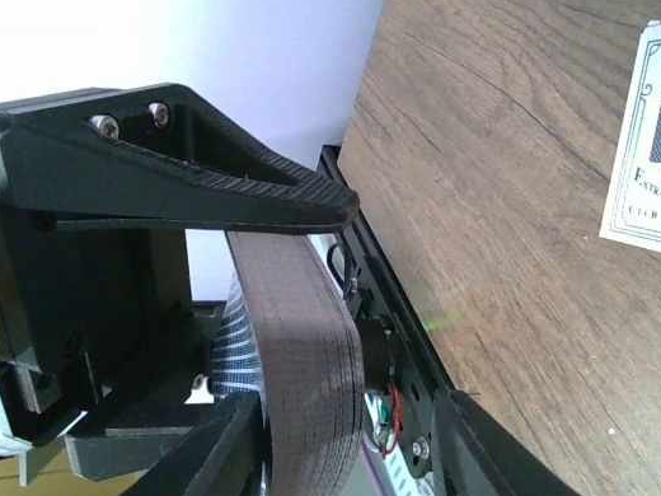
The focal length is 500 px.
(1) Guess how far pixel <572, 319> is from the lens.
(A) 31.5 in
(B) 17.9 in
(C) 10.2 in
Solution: (C)
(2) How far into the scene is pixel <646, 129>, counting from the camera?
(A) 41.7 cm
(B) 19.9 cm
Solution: (B)
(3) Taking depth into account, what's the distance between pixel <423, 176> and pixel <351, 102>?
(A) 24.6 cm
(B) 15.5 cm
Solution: (A)
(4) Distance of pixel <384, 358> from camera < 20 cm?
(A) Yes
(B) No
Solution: (B)
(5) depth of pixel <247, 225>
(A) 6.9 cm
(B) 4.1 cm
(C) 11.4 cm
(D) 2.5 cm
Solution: (C)
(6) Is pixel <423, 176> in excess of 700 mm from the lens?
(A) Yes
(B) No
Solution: (B)
